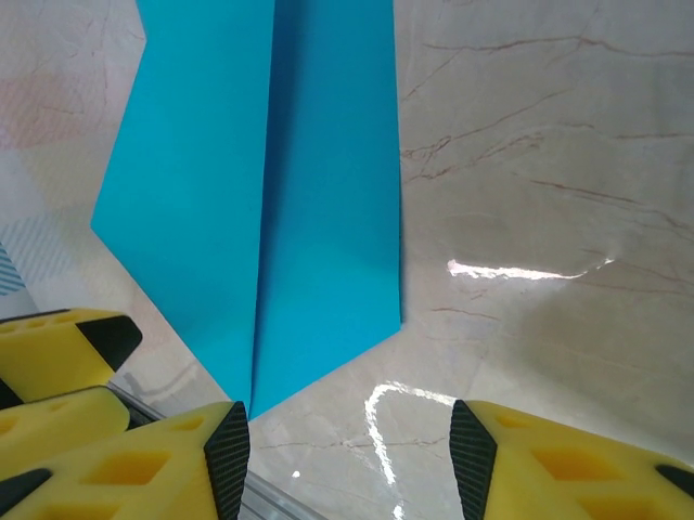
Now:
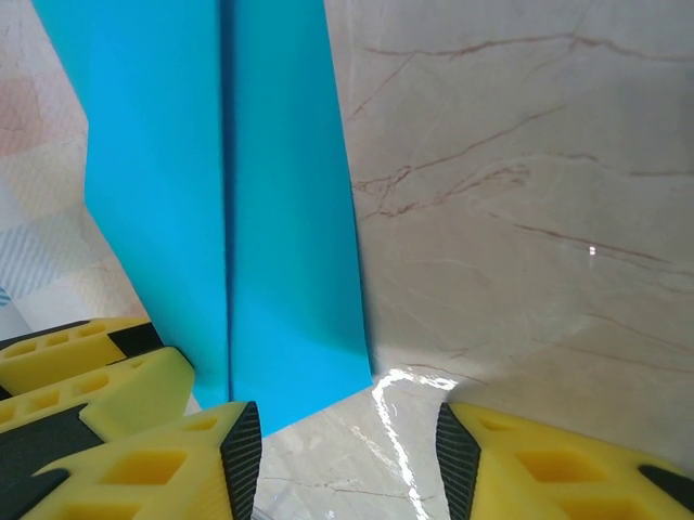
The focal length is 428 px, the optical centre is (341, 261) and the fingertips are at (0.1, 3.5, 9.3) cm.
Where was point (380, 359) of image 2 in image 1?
[409, 307]
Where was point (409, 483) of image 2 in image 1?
[423, 428]
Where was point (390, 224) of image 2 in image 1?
[430, 185]
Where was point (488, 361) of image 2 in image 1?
[503, 299]
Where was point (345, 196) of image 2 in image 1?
[393, 162]
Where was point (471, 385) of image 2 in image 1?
[486, 323]
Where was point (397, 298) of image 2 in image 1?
[429, 249]
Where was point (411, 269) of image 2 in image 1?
[443, 222]
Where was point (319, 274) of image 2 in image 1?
[363, 232]
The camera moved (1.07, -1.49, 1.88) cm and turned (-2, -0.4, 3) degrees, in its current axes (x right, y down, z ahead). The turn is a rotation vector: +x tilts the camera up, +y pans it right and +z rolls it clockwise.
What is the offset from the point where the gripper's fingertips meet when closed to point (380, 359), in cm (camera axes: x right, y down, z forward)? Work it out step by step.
Same point in image 1: (409, 307)
Lens distortion: small
Without the rotation = (409, 307) rotated by (2, 0.4, -3) degrees = (414, 288)
Shift in y = 288 − 359 = -71 px
Pixels from centre = 288 − 261 = 27 px
Depth = (focal length × move down − pixels from centre × move ahead) ÷ shift = (428 × (-1.49) − 27 × 1.88) ÷ (-71) = (-637.72 − 50.76) ÷ (-71) = -688.48 ÷ (-71) = 9.7 cm
Right of the camera = (x − centre x) × depth ÷ focal length = (380 − 341) × 9.7 ÷ 428 = 0.9 cm
Down from the camera = (y − centre y) × depth ÷ focal length = (359 − 261) × 9.7 ÷ 428 = 2.2 cm
Offset = (right, down, depth) − fingertips = (0.9, 2.2, 9.7) − (0.1, 3.5, 9.3) = (0.8, -1.3, 0.4) cm
Between the fingers? maybe
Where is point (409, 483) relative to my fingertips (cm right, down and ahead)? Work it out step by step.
Same point in image 1: (423, 428)
Lens distortion: small
Without the rotation = (423, 428) rotated by (2, 0.4, -3) degrees = (433, 407)
Shift in y = 407 − 483 = -76 px
Pixels from centre = 407 − 261 = 146 px
Depth = (focal length × move down − pixels from centre × move ahead) ÷ shift = (428 × (-1.49) − 146 × 1.88) ÷ (-76) = (-637.72 − 274.48) ÷ (-76) = -912.2 ÷ (-76) = 12.0 cm
Right of the camera = (x − centre x) × depth ÷ focal length = (409 − 341) × 12.0 ÷ 428 = 1.9 cm
Down from the camera = (y − centre y) × depth ÷ focal length = (483 − 261) × 12.0 ÷ 428 = 6.2 cm
Offset = (right, down, depth) − fingertips = (1.9, 6.2, 12.0) − (0.1, 3.5, 9.3) = (1.8, 2.7, 2.7) cm
Between the fingers? no
